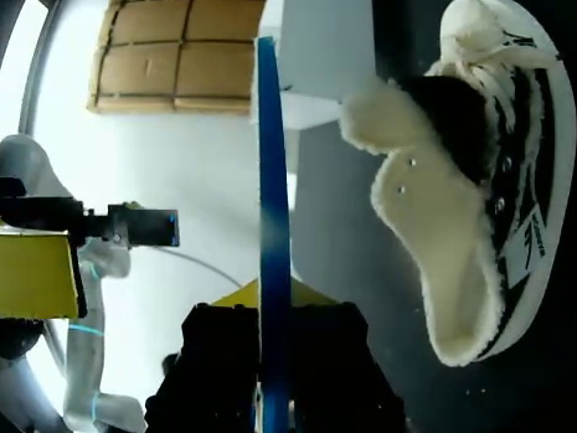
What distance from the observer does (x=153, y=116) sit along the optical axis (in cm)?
131.1

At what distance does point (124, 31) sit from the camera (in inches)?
41.91

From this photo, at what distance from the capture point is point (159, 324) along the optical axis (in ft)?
4.802

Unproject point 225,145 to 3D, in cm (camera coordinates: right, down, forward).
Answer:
(-36.0, -39.9, 142.8)

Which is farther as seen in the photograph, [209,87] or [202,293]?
[202,293]

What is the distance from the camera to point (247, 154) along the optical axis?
1.463 meters

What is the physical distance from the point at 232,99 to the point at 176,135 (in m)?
0.392

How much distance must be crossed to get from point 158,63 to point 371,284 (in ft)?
4.944

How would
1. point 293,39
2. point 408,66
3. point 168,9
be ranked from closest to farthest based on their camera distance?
1. point 408,66
2. point 293,39
3. point 168,9

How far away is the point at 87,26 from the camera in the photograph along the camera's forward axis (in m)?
1.060

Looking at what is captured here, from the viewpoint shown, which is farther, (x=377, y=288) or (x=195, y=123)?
(x=195, y=123)

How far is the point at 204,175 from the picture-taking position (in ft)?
4.725

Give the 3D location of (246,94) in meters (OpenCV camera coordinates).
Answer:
(-0.223, -0.644, 1.281)

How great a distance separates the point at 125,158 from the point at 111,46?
728 mm

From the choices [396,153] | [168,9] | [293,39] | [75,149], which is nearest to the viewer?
[396,153]

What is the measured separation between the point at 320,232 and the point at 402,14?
420mm

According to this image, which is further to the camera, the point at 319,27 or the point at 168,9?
the point at 168,9

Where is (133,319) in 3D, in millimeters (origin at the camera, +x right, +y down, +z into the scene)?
(-999, 710, 1421)

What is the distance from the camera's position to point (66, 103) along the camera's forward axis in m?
1.160

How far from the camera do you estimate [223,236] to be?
5.028ft

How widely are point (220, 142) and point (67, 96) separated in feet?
3.854

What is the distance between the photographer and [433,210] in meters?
0.145

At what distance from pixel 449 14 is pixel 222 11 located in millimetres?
1550
